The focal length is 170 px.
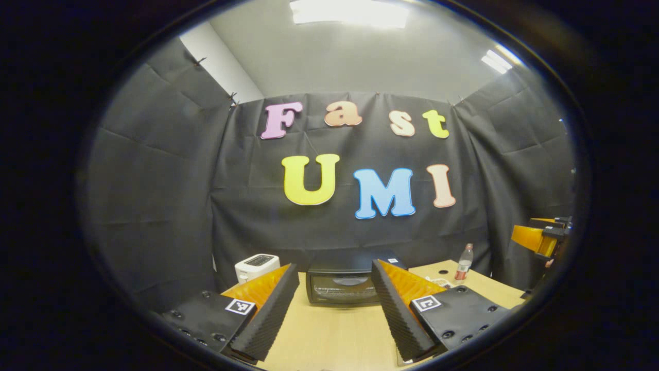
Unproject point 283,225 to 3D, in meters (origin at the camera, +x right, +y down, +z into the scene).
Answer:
(-0.269, 0.240, 0.912)

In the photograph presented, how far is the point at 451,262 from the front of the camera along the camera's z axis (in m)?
0.708

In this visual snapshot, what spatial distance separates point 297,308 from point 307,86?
294.2cm

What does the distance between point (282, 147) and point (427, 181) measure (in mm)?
982

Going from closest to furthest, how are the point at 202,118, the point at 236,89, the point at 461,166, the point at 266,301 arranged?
the point at 266,301 < the point at 202,118 < the point at 461,166 < the point at 236,89

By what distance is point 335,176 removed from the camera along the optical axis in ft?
3.197

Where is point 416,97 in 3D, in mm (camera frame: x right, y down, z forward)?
(794, -946, 1124)

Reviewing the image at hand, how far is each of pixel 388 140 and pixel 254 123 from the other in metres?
1.010

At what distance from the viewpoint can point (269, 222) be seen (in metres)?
0.912

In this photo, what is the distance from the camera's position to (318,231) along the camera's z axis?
2.968ft

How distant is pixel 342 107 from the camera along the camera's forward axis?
1.112m

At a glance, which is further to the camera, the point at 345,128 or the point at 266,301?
the point at 345,128

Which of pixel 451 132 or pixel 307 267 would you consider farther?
pixel 451 132

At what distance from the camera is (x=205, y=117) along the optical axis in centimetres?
84.1

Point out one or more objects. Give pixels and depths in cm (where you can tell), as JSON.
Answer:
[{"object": "clear bottle", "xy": [464, 263]}, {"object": "black electric oven", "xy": [343, 285], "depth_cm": 48.7}, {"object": "white toaster", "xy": [256, 267], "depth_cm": 56.5}, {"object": "wooden table", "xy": [329, 330]}]

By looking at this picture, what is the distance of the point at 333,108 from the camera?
43.74 inches

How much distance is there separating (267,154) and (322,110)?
1.823 ft

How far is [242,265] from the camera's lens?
56.1 centimetres
